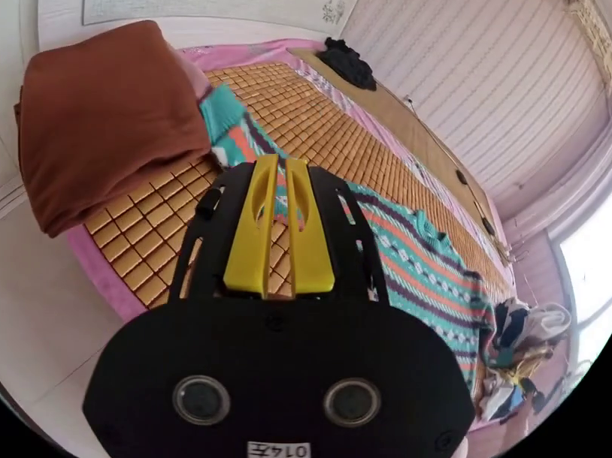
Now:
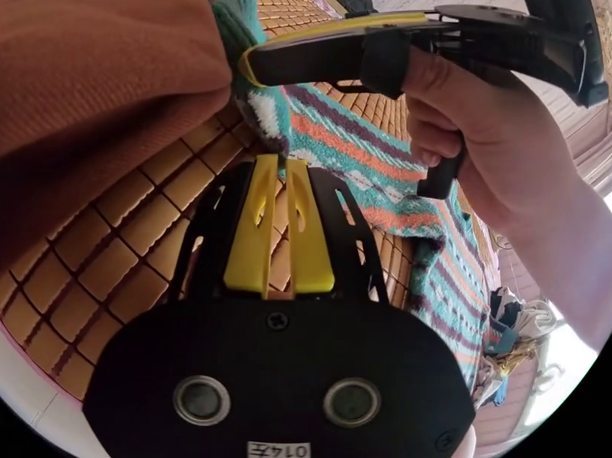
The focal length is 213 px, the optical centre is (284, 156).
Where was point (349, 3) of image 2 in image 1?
[334, 61]
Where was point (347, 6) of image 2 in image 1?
[332, 64]
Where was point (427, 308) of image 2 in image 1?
hidden
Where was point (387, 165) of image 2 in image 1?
hidden
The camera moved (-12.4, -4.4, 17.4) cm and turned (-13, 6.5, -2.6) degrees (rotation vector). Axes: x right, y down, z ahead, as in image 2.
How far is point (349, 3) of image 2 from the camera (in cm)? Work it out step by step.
Match in image 1: (334, 61)
Lens distortion: too large to triangulate
Depth ~ 87.8 cm
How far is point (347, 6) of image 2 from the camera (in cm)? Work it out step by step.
Match in image 1: (332, 64)
Lens distortion: too large to triangulate
Depth ~ 87.4 cm
